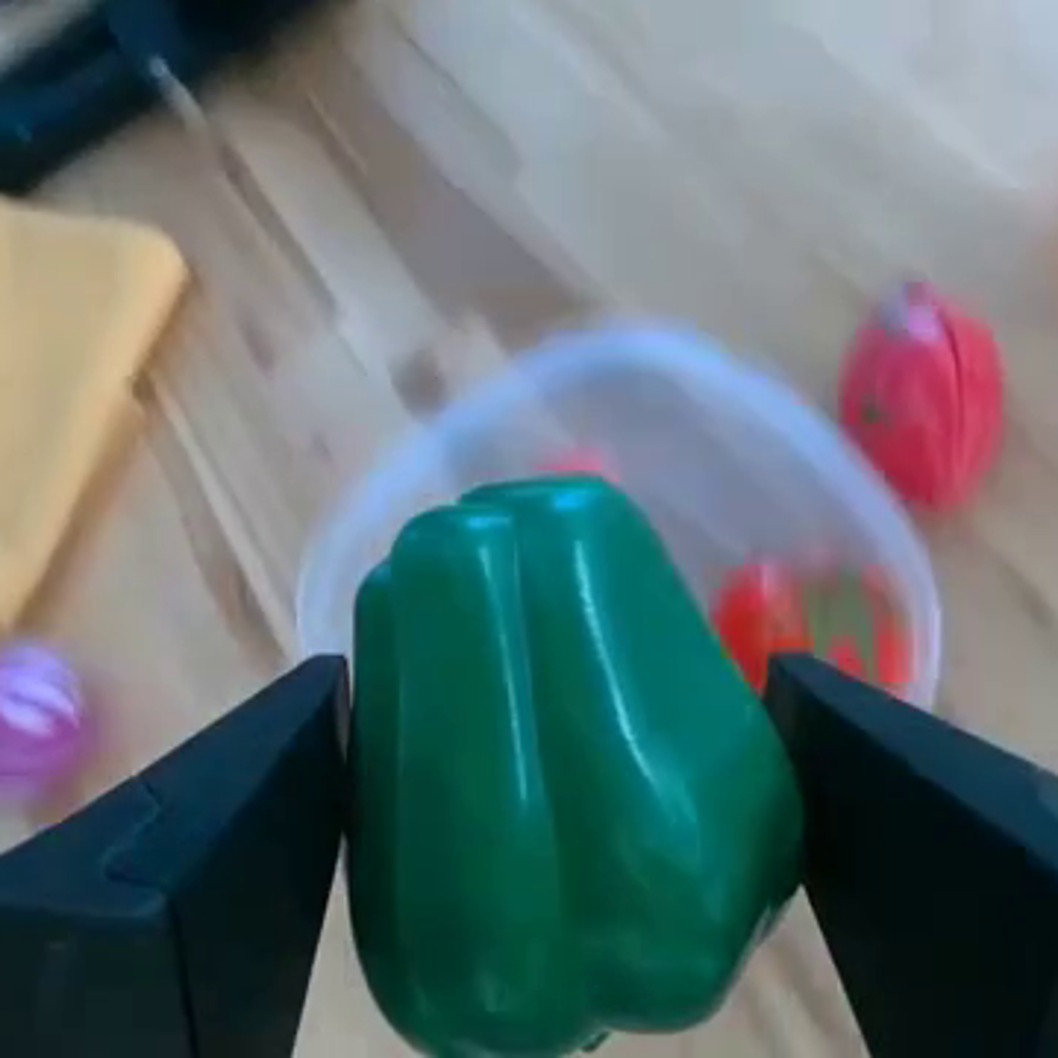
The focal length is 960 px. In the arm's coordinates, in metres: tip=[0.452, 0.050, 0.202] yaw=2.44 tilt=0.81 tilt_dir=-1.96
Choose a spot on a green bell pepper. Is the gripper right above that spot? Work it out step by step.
Green bell pepper: pixel (568, 768)
Spot straight below the gripper: (569, 696)
Offset right in the picture ≈ 0.004 m
Offset up in the picture ≈ -0.011 m
Picture right, in the arm's axes = (cos(yaw), sin(yaw)) = (cos(2.44), sin(2.44)) = (-0.764, 0.645)
Picture up, in the arm's axes = (-sin(yaw), cos(yaw)) = (-0.645, -0.764)
Move = offset right × picture right + offset up × picture up = 0.004 × (-0.764, 0.645) + (-0.011) × (-0.645, -0.764) = (0.004, 0.011) m
Target = tip + move = (0.452, 0.050) + (0.004, 0.011) = (0.456, 0.061) m
Length of the move = √(0.004² + 0.011²) = 0.012 m
Lined up (within 0.02 m)? 0.012 < 0.02, so yes
